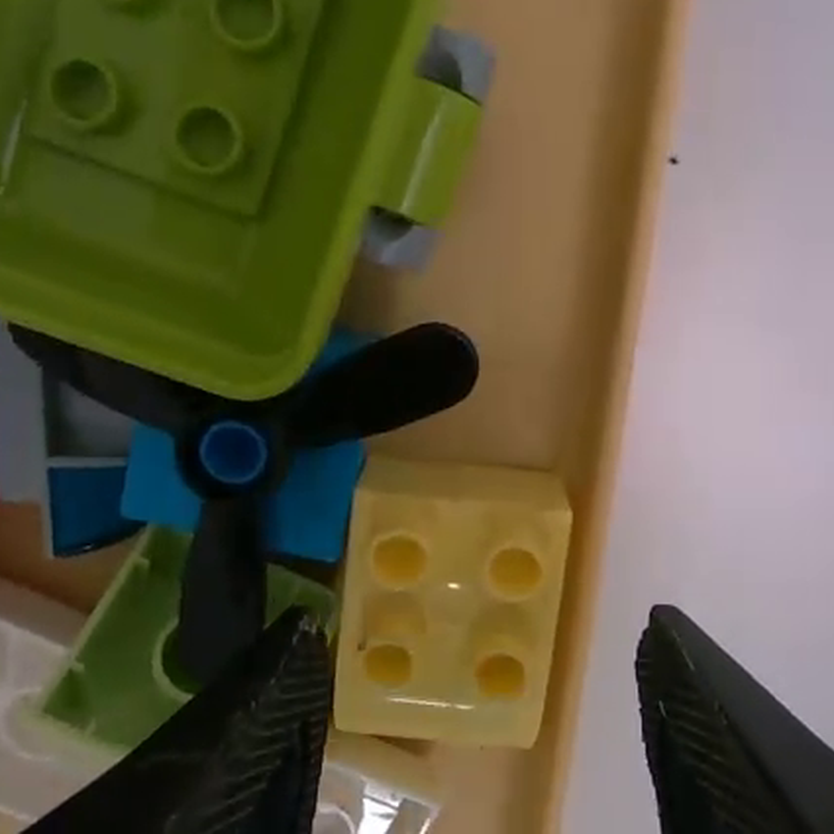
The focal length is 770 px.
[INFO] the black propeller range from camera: 0.099 m
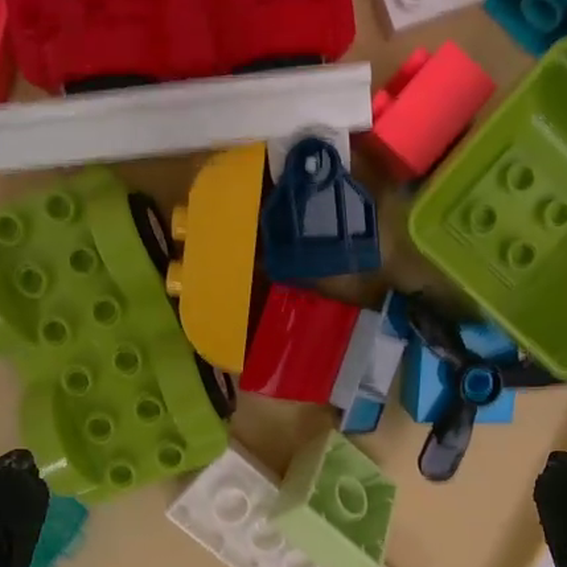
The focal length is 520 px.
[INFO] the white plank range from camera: 0.133 m
